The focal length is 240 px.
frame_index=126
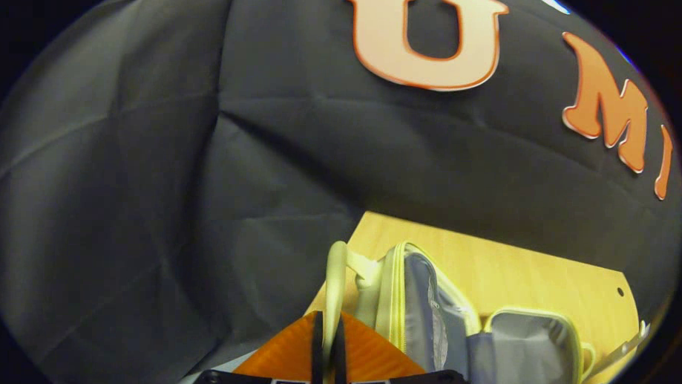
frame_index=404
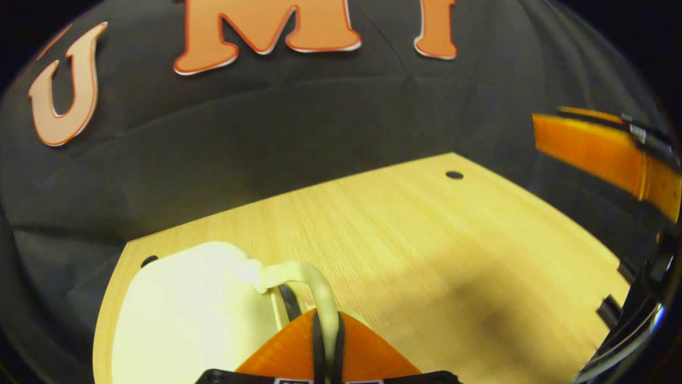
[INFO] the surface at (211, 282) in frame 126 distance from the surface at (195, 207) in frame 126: 24 cm
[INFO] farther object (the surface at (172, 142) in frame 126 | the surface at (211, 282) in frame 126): the surface at (211, 282) in frame 126
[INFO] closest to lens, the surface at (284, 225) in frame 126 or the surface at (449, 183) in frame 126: the surface at (449, 183) in frame 126
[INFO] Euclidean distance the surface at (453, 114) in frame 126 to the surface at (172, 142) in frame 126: 54 cm
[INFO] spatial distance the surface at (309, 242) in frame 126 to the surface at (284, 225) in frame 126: 7 cm
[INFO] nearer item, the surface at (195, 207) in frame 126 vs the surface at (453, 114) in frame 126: the surface at (453, 114) in frame 126
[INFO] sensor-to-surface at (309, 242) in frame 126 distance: 54 cm
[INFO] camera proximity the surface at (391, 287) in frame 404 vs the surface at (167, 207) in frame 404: the surface at (391, 287) in frame 404
